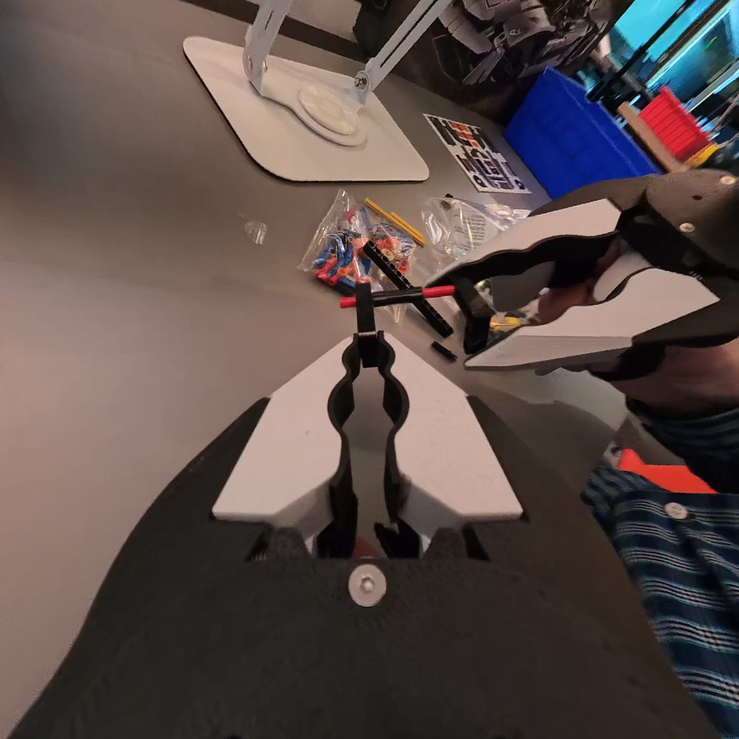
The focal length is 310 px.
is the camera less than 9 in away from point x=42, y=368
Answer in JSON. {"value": true}
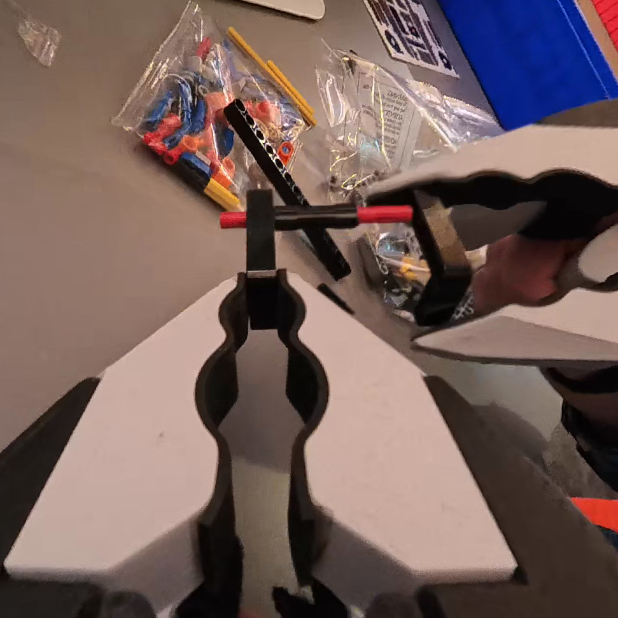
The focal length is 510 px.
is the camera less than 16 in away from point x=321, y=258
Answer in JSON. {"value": true}
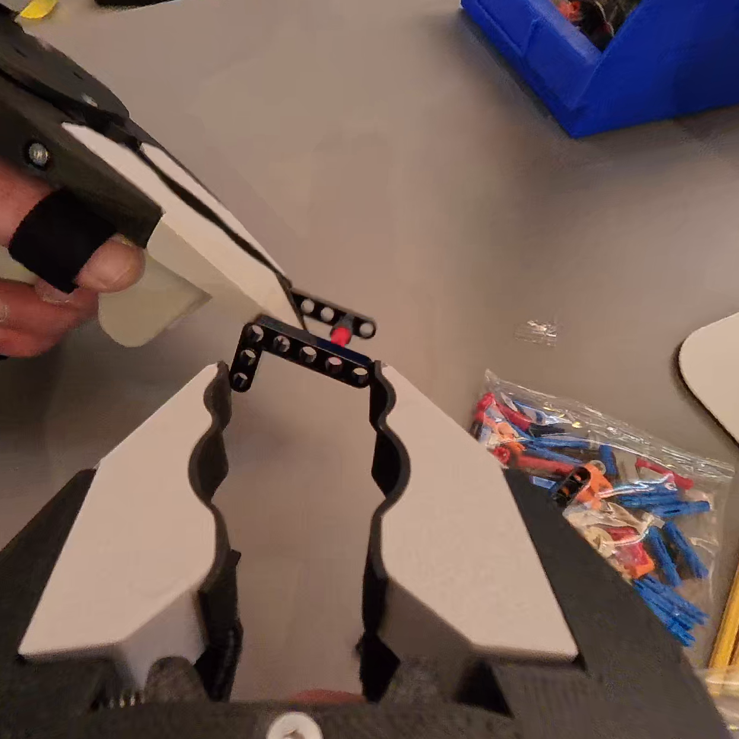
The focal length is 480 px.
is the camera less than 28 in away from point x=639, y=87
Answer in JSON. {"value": true}
